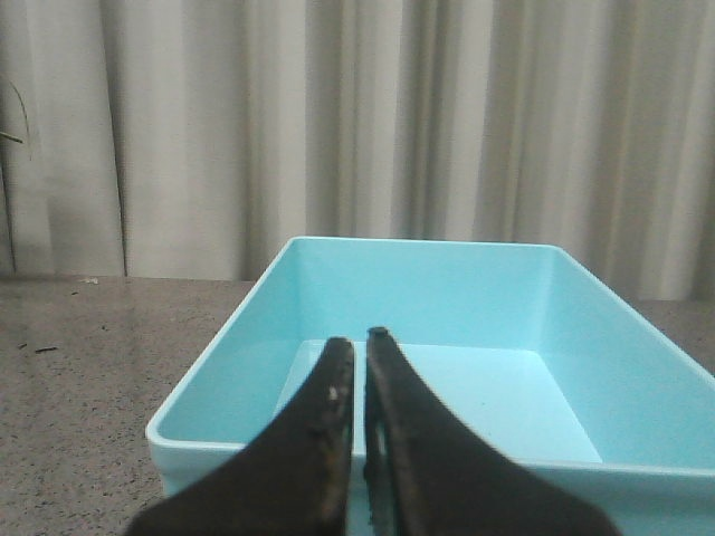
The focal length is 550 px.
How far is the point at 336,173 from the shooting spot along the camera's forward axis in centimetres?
66.9

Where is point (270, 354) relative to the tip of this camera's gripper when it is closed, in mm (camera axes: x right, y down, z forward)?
(-61, 43, 269)

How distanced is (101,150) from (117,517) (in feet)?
1.487

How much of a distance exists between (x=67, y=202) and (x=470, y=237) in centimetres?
47.3

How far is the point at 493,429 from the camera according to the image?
14.84 inches

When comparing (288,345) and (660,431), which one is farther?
(288,345)

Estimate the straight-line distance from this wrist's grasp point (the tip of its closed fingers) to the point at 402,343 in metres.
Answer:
0.387

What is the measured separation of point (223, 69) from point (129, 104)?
117 millimetres

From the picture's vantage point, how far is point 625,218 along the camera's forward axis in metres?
0.659

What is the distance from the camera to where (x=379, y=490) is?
0.082 m

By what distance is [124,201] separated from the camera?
25.93 inches

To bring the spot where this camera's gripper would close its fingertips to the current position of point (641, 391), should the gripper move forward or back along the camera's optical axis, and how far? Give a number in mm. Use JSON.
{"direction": "forward", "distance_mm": 184}

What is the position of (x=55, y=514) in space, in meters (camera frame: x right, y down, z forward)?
(-0.163, 0.145, 0.299)

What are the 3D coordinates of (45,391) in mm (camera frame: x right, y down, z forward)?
(-237, 110, 421)

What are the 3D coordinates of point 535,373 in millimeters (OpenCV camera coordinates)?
(145, 105, 452)

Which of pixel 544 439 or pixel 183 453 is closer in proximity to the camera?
pixel 183 453

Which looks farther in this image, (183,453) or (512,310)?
(512,310)

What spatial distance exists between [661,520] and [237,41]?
1.934ft

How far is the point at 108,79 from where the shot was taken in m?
0.628

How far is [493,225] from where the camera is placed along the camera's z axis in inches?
25.97

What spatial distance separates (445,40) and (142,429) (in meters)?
0.493

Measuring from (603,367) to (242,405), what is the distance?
0.734ft

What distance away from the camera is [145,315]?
563 millimetres

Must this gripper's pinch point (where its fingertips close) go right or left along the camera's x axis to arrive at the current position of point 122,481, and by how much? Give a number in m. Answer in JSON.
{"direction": "left", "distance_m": 0.138}

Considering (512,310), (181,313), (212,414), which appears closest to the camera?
(212,414)

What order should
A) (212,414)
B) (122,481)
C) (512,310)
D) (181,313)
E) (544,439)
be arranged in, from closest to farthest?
(212,414), (122,481), (544,439), (512,310), (181,313)

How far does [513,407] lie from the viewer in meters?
0.403
